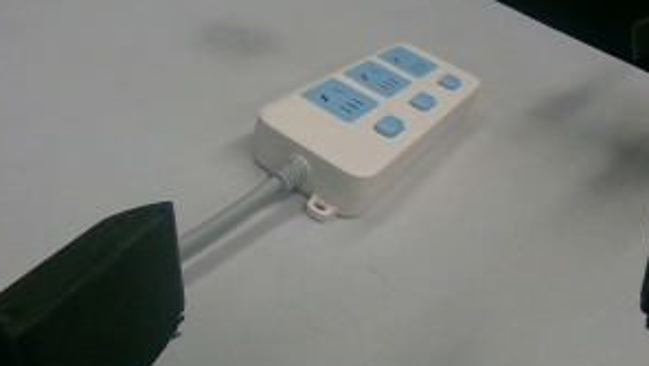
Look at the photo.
**Question:** Find the distance between pixel [163, 250] and the camera.
**Answer:** Approx. 8.3 cm

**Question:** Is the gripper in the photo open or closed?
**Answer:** The gripper is open, with its dark fingers wide apart.

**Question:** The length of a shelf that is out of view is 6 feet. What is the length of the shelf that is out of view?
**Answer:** 6 feet

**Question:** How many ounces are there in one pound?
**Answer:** 16 ounces

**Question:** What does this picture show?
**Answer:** It shows a white power strip with blue outlets and blue buttons on a light grey surface, between dark gripper fingers.

**Question:** Not the pixel distance, the real one: how far is pixel [64, 169] from the strip near [369, 121]?
**Answer:** Approx. 14.8 cm

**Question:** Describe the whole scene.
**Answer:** A white power strip with three blue outlet panels and three blue buttons lies on a plain light grey surface. A pale cord runs from its near end toward the lower left, behind a dark gripper finger. Another dark finger is just visible at the right edge, and the top right corner is dark.

